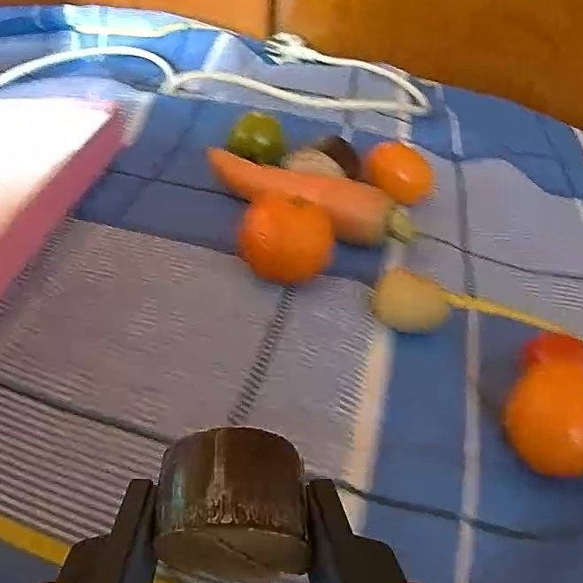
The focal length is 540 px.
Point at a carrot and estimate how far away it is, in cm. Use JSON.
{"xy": [361, 212], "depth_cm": 24.0}
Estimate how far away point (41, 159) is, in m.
0.294
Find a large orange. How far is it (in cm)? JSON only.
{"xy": [287, 237], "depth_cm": 21.4}
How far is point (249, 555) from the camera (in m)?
0.103
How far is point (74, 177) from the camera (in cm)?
25.2
